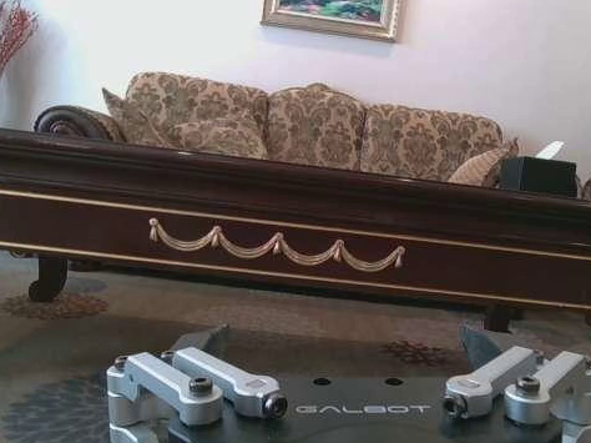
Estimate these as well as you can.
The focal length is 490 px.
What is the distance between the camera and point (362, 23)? approx. 285.1cm
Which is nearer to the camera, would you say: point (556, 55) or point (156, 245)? point (156, 245)
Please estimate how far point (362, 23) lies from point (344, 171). approx. 231.3cm
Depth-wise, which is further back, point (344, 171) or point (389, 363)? point (389, 363)
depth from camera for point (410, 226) approx. 86.3cm
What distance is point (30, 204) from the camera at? approx. 87.0cm
